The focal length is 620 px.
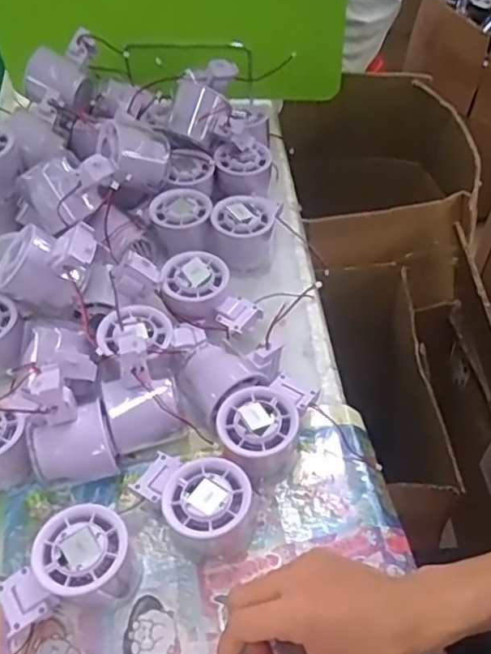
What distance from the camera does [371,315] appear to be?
81.6 cm

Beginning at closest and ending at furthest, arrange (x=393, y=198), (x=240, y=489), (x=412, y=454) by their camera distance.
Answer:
(x=240, y=489)
(x=412, y=454)
(x=393, y=198)

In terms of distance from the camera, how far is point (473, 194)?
0.877 meters

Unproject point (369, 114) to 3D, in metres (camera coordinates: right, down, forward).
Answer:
(0.224, -0.376, 1.128)

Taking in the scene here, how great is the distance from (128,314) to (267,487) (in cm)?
18.1

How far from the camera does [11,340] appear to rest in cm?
51.7

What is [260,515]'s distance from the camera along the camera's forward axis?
0.451m

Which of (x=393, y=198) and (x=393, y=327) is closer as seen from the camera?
(x=393, y=327)

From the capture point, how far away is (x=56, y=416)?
440 mm

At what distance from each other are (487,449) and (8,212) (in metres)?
0.712

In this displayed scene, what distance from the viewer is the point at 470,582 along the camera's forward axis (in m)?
0.366

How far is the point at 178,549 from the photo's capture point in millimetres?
436

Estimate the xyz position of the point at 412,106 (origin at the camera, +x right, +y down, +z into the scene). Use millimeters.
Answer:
(295, -381, 1095)

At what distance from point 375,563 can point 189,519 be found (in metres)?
0.139

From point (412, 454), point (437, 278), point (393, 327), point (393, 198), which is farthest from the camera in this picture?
point (393, 198)

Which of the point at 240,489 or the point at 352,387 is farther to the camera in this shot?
the point at 352,387

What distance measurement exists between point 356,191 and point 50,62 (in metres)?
0.697

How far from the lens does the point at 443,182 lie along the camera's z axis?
47.37 inches

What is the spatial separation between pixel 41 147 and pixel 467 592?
56.2 centimetres

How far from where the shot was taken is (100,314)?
53.7 cm

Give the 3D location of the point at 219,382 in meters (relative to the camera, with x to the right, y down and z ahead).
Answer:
(-0.019, 0.044, 0.482)

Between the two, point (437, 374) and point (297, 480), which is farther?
point (437, 374)

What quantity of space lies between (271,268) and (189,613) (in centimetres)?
33.8
